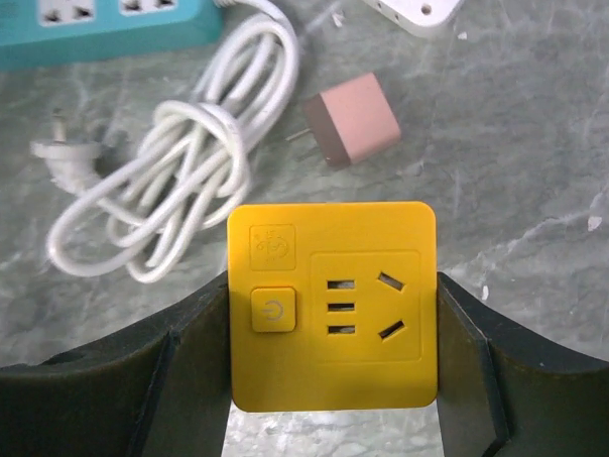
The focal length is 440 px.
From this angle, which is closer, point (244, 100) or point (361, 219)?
point (361, 219)

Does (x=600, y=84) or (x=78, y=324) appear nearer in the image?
(x=600, y=84)

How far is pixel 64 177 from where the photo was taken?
0.272 m

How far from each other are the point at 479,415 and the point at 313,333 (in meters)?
0.052

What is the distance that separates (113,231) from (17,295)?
92 millimetres

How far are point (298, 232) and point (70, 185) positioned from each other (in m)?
0.202

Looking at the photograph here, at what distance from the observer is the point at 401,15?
0.801 ft

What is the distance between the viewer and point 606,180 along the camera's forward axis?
0.233 m

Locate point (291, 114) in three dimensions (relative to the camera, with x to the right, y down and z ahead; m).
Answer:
(-0.007, -0.070, 0.271)

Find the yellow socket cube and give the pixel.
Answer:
(333, 303)

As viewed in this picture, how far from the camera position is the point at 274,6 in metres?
0.262

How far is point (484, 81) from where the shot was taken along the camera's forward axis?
0.814ft

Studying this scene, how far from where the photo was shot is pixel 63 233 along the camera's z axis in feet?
0.782

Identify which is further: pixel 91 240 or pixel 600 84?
pixel 91 240

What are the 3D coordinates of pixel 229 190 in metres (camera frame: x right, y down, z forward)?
(-0.041, -0.021, 0.248)

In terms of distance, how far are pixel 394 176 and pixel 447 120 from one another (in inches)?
1.79

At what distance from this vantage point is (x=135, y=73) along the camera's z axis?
0.960ft

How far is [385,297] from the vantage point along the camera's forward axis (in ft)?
0.389
